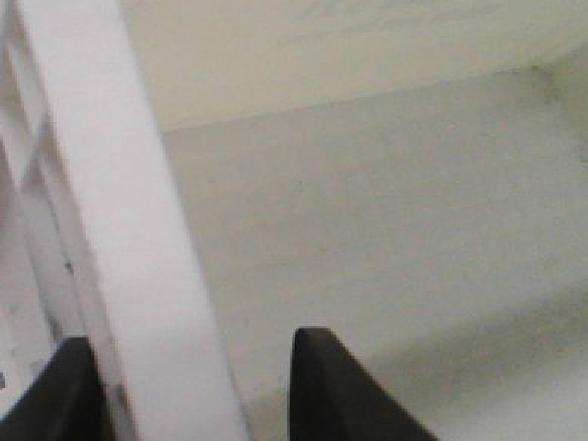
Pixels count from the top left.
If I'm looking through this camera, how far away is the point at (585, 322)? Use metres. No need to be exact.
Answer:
0.42m.
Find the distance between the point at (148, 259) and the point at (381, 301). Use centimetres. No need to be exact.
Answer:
28cm.
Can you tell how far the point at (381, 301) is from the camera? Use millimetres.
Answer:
364mm.
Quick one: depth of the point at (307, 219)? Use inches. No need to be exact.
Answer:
14in.
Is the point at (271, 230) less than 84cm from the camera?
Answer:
Yes.
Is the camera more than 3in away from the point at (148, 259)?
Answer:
Yes.
